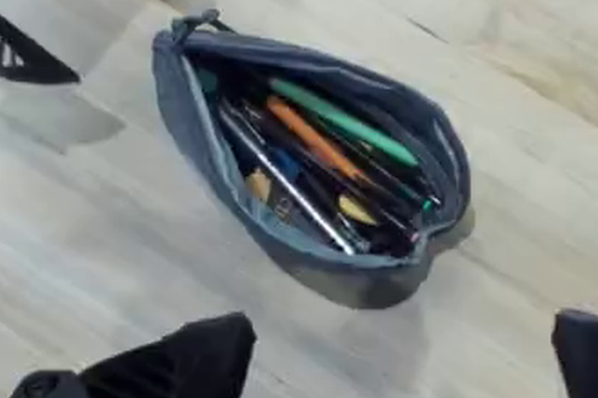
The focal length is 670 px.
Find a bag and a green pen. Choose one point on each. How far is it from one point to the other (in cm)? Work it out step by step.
Bag: at (360, 284), depth ≈ 45.2 cm
Green pen: at (288, 89), depth ≈ 43.4 cm
Offset in the image plane ≈ 13.5 cm
Depth offset = 45.2 - 43.4 = 1.8 cm
Total distance = √(offset in the image plane² + depth offset²) = √(13.5² + 1.8²) = 13.6 cm
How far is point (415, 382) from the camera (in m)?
0.435
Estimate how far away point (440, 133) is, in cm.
38.2
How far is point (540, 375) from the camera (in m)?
0.435
